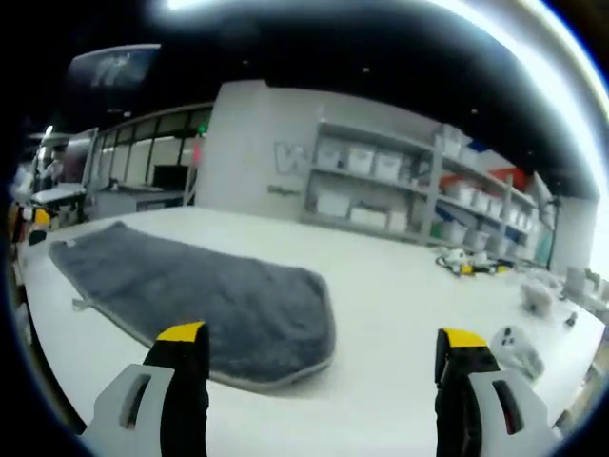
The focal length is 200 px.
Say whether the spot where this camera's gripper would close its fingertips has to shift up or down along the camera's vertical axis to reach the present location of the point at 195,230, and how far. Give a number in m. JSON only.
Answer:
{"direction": "up", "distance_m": 0.080}

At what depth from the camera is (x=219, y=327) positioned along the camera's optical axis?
209 millimetres

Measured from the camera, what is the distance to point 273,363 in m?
0.174

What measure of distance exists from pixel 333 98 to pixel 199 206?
8.612 feet

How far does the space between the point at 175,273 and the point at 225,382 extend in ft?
0.814

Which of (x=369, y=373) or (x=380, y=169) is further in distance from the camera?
(x=380, y=169)

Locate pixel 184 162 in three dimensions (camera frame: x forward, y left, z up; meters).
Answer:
(3.047, 2.563, 1.450)

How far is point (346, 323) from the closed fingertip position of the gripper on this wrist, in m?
0.175

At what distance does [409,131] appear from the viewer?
2581 millimetres

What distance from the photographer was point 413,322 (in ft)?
0.989

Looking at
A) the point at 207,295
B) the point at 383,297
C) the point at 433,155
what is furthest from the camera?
the point at 433,155

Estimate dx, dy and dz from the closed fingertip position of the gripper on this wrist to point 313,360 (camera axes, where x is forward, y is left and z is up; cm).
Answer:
(6.0, 1.6, -7.5)

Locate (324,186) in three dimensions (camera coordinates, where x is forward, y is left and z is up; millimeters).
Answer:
(2752, -98, 722)

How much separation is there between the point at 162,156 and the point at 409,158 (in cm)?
457.0

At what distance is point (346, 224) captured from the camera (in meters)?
2.362

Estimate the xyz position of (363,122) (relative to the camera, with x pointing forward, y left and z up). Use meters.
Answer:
(2.567, -0.675, 1.699)

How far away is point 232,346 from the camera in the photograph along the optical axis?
18.7cm

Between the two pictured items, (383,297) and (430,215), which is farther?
(430,215)

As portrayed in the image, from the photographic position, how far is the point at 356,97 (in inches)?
97.68

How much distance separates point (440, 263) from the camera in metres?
0.767

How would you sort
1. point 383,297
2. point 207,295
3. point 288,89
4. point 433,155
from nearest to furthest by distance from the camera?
point 207,295 < point 383,297 < point 433,155 < point 288,89

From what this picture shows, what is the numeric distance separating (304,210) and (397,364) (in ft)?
7.145

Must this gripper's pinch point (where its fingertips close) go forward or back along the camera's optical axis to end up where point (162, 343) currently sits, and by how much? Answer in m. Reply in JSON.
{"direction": "back", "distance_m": 0.061}

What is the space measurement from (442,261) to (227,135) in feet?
10.095

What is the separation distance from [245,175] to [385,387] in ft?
9.784

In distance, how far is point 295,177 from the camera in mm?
2746

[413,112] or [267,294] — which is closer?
[267,294]
